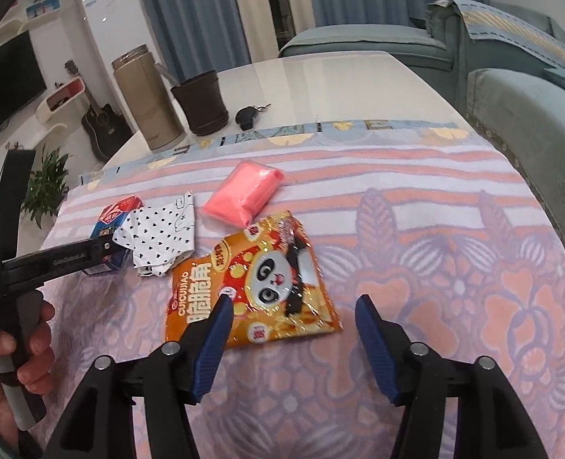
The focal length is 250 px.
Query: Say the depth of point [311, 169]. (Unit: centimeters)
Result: 21.9 centimeters
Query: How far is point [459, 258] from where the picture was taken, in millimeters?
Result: 128 millimeters
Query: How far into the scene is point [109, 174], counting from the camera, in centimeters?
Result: 37.7 centimeters
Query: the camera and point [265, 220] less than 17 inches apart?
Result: Yep
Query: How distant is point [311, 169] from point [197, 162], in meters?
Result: 0.150 meters
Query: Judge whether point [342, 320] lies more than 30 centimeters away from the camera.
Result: Nope
